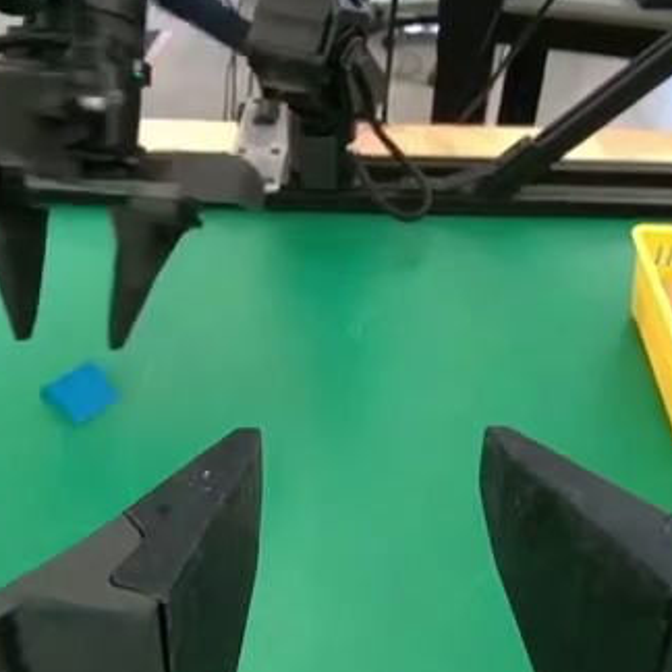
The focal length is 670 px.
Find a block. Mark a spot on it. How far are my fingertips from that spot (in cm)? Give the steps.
Where the fingertips would meet: at (372, 470), depth: about 11.0 cm
Block: at (79, 395), depth: about 39.6 cm
Forward = object depth - fingertip depth = 39.6 - 11.0 = 28.6 cm
Right of the fingertips: about -14.6 cm
Down from the fingertips: about 0.6 cm
Straight-line distance = sqrt(forward^2 + right^2 + down^2) = sqrt(28.6^2 + (-14.6)^2 + 0.6^2) = 32.1 cm
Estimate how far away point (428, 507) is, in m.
0.339
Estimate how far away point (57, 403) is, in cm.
39.4
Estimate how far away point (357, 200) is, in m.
0.545
